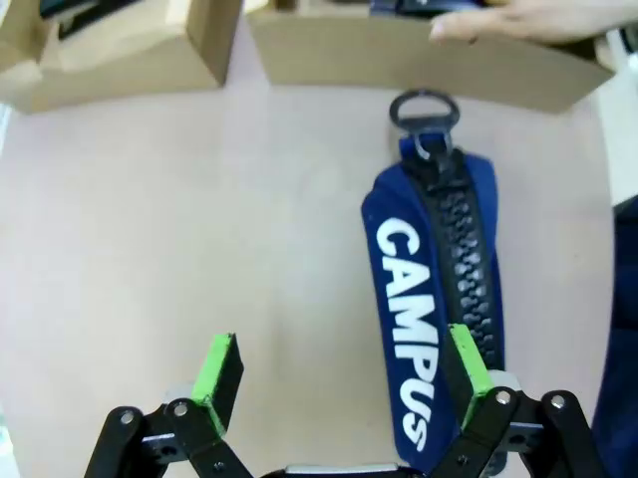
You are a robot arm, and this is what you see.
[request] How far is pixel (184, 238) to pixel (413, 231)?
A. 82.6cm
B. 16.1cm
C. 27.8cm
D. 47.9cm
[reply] B
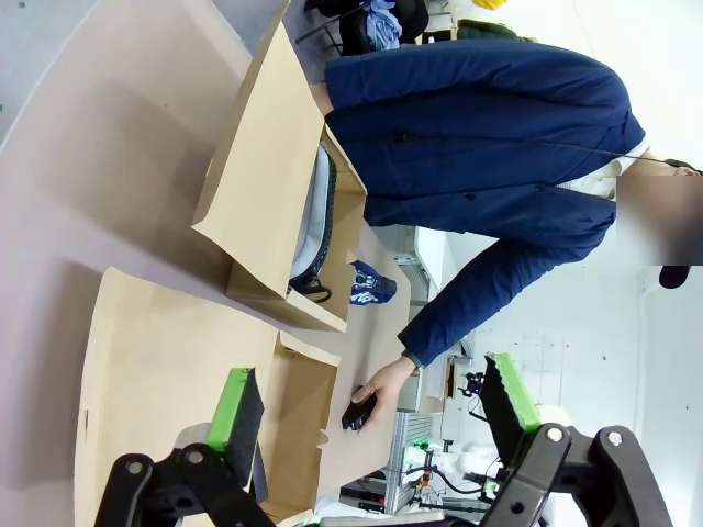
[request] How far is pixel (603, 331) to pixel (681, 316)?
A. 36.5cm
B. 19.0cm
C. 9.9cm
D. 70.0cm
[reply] D
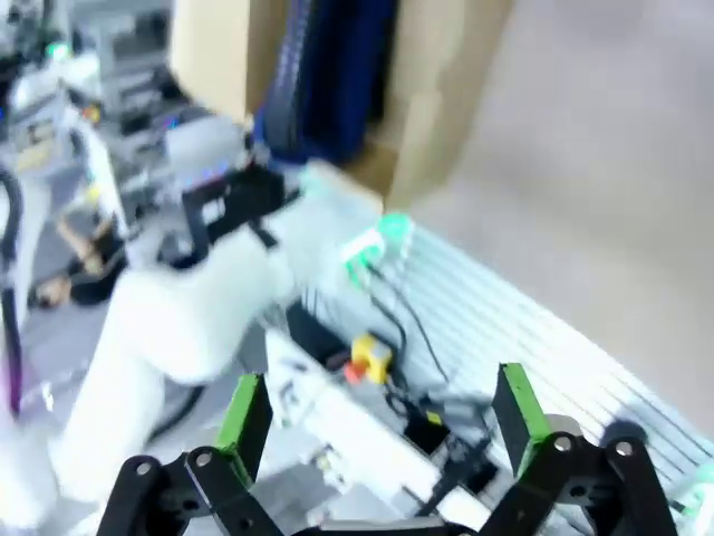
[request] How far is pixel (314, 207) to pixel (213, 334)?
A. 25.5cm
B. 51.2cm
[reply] A
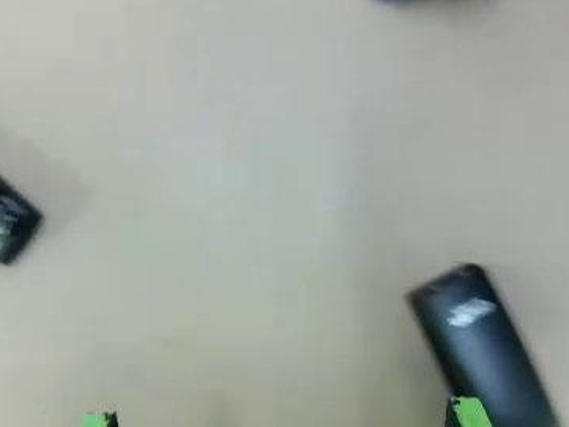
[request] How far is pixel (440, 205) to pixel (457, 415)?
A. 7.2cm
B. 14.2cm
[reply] B
